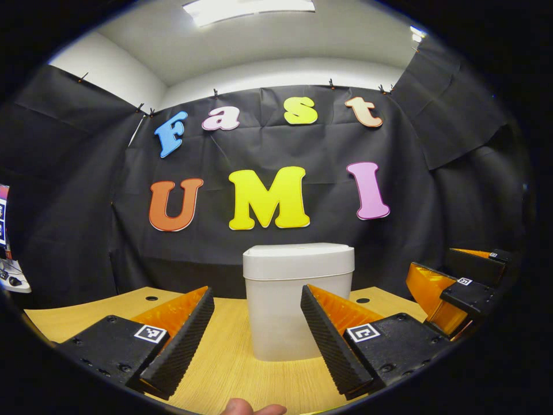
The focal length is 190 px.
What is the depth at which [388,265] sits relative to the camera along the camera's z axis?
2.230 ft

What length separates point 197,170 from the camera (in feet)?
2.626

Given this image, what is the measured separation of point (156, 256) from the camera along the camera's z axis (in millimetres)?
680

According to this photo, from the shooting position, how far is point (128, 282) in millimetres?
642

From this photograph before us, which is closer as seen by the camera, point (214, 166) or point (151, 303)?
point (151, 303)

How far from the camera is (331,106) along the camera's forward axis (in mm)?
844

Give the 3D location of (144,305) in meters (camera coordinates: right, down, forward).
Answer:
(-0.447, 0.387, 0.429)

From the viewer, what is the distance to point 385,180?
734mm

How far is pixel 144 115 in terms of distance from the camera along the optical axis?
2.867 ft

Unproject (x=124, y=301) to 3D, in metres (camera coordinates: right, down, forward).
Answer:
(-0.532, 0.383, 0.399)

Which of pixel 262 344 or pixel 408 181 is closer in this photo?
pixel 262 344

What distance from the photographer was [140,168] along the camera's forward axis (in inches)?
30.74

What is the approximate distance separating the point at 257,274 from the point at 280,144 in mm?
698

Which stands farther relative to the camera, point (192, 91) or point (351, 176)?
point (192, 91)

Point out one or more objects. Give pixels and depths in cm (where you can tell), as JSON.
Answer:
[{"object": "bright light panel", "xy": [247, 8]}, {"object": "white garbage bin", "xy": [294, 302], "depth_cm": 26.1}, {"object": "wooden counter", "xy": [228, 369]}]

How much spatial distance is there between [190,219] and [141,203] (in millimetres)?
301

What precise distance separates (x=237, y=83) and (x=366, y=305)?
74.44 inches

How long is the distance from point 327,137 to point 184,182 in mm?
726
